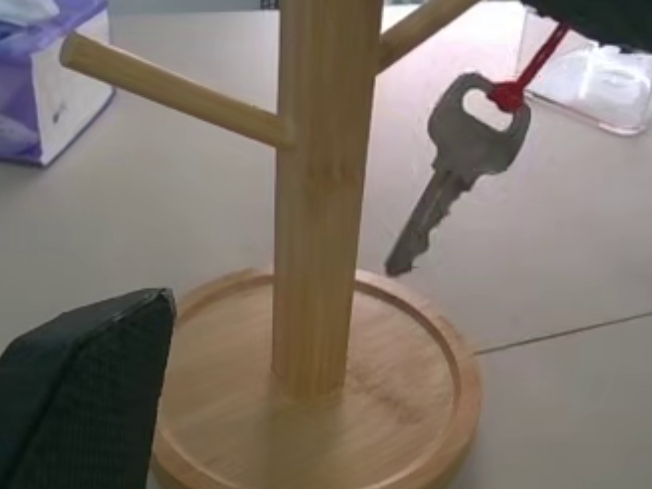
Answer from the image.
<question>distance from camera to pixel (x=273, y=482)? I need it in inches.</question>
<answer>approximately 9.4 inches</answer>
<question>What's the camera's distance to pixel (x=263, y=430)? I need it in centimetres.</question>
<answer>approximately 25.5 centimetres</answer>
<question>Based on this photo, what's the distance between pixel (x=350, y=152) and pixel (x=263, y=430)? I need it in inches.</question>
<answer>approximately 3.8 inches</answer>
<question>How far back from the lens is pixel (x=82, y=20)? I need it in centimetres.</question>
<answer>approximately 41.9 centimetres</answer>
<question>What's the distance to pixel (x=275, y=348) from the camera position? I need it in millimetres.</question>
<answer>approximately 271 millimetres</answer>
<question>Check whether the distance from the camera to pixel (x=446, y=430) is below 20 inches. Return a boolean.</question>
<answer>true</answer>
